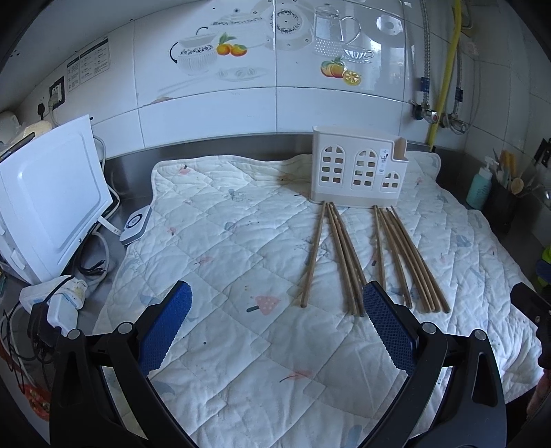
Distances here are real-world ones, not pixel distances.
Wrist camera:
The point at (x=416, y=68) lies at a distance from the point at (x=316, y=377) of about 67.2 cm.
Along the camera's viewing axis, the point at (x=316, y=377) is 16.1 cm out.
The distance from the camera to the point at (x=274, y=131) is 45.3 cm.
In the comparison between the point at (x=124, y=262) and the point at (x=376, y=379), the closer to the camera is the point at (x=376, y=379).
The distance separating the point at (x=376, y=379) and the point at (x=274, y=131) is roughly 48.4 cm.
The estimated distance from the point at (x=408, y=252) to the point at (x=303, y=282) is 17.9 cm.
